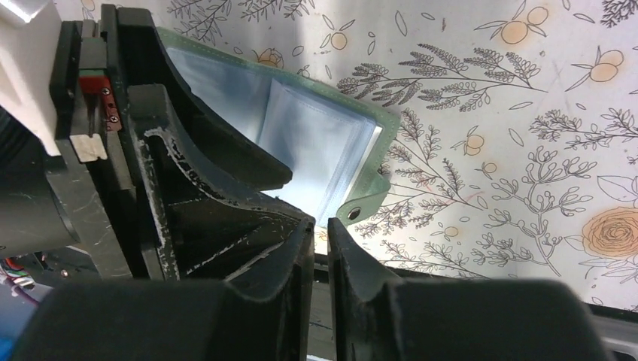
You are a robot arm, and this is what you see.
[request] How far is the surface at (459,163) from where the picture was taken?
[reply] 8.0 in.
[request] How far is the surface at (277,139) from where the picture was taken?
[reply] 8.4 in.
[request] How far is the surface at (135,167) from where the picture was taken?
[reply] 4.4 in.
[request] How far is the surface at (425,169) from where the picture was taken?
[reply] 8.3 in.
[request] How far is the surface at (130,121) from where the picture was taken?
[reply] 3.6 in.
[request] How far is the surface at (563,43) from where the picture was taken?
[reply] 6.2 in.
